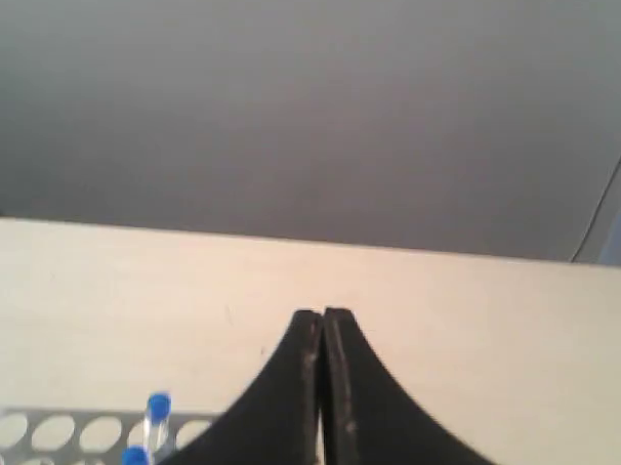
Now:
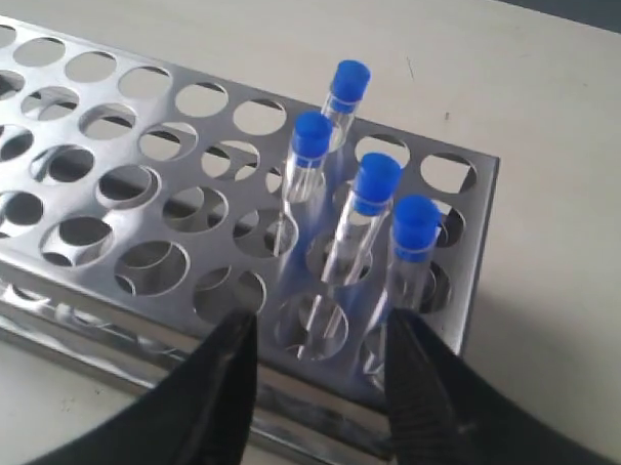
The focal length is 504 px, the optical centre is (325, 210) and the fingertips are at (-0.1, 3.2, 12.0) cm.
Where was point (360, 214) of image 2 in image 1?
out of view
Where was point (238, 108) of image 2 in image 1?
[84, 429]
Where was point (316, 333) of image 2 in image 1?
out of view
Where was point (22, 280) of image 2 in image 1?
out of view
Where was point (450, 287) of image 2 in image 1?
out of view
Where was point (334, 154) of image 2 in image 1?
[160, 449]
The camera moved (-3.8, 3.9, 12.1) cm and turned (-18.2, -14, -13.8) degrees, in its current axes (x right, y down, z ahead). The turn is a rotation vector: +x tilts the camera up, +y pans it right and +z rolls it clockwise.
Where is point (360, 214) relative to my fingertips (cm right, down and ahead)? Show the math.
Match in image 1: out of view, so can't triangulate
Depth by eye ≈ 14.2 cm
Right of the camera = (x - centre x) · depth / focal length = (360 - 325) · 14.2 / 504 = 1.0 cm
Down from the camera = (y - centre y) · depth / focal length = (214 - 210) · 14.2 / 504 = 0.1 cm
From the fingertips = (right, down, depth) - fingertips = (1.0, 0.1, 14.2) - (-0.1, 3.2, 12.0) = (1.1, -3.1, 2.2) cm
If I closed now, would that point be between the fingertips? no
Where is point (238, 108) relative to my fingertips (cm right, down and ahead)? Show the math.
Match in image 1: (84, 429)
Lens distortion: small
Corrected for the turn = (84, 429) rotated by (18.2, 14, 13.8) degrees = (211, 207)
Disparity in y = 207 - 108 = 99 px
Pixels from centre = 207 - 210 = -3 px
Depth = (focal length · move down - pixels from centre · move ahead) / disparity = (504 · 3.9 - (-3) · 12.1) / 99 = (1965.6 - (-36.3)) / 99 = 2001.9 / 99 = 20.2 cm
Right of the camera = (x - centre x) · depth / focal length = (238 - 325) · 20.2 / 504 = -3.5 cm
Down from the camera = (y - centre y) · depth / focal length = (108 - 210) · 20.2 / 504 = -4.1 cm
From the fingertips = (right, down, depth) - fingertips = (-3.5, -4.1, 20.2) - (-0.1, 3.2, 12.0) = (-3.4, -7.3, 8.2) cm
If I closed now, would that point be between the fingertips? no
